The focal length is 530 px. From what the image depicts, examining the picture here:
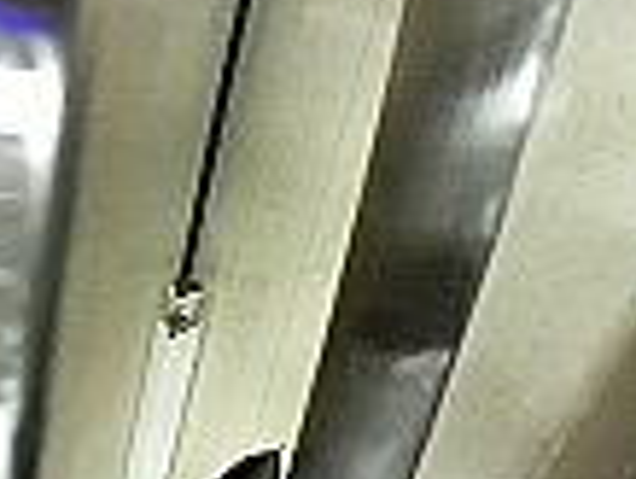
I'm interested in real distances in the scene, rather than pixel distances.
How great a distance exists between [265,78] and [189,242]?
1.003 feet

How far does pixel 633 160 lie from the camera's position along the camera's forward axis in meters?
0.636

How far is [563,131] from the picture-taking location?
66.6cm

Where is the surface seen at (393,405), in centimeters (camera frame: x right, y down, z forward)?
(2.2, 4.8, 15.1)

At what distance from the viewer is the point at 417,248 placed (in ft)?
0.453

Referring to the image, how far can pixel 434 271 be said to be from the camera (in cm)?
13.9

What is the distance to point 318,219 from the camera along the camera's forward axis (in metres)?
0.847

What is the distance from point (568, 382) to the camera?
706 millimetres

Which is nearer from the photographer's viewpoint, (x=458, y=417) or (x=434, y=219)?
(x=434, y=219)

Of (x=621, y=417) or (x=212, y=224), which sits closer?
(x=621, y=417)

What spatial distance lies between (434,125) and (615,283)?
25.90 inches

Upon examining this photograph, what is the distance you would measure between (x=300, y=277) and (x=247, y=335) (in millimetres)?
160

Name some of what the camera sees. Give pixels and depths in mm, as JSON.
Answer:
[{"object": "small metal fitting", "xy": [183, 306], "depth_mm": 928}, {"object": "broad dark glossy bar", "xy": [440, 230], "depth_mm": 135}]

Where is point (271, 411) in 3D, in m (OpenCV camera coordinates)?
(-0.081, 0.310, 0.968)

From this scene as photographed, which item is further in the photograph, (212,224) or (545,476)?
(212,224)

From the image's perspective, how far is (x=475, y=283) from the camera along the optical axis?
14.0cm

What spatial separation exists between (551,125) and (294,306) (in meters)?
0.492

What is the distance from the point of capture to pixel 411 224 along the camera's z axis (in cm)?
13.7
